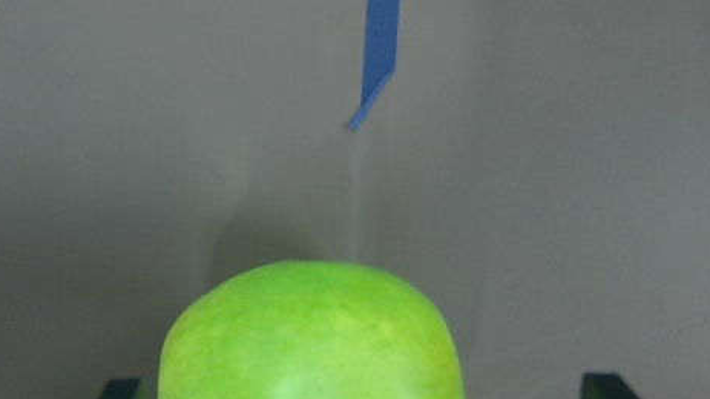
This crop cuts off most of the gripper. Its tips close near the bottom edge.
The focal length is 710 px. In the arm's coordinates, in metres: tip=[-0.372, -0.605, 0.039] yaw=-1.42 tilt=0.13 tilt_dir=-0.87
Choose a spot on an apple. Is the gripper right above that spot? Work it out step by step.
Apple: at (315, 379)
Spot straight below the gripper: (358, 391)
Gap right in the picture ~ -0.010 m
Gap up in the picture ~ 0.006 m
Picture right, in the arm's axes = (cos(yaw), sin(yaw)) = (cos(-1.42), sin(-1.42)) = (0.150, -0.989)
Picture up, in the arm's axes = (-sin(yaw), cos(yaw)) = (0.989, 0.150)
Move = gap right * picture right + gap up * picture up = -0.010 * (0.150, -0.989) + 0.006 * (0.989, 0.150) = (0.004, 0.011) m
Target = tip + move = (-0.372, -0.605) + (0.004, 0.011) = (-0.368, -0.594) m
Distance to move = sqrt(0.004**2 + 0.011**2) = 0.012 m
Lined up (within 0.02 m)? 0.012 < 0.02, so yes
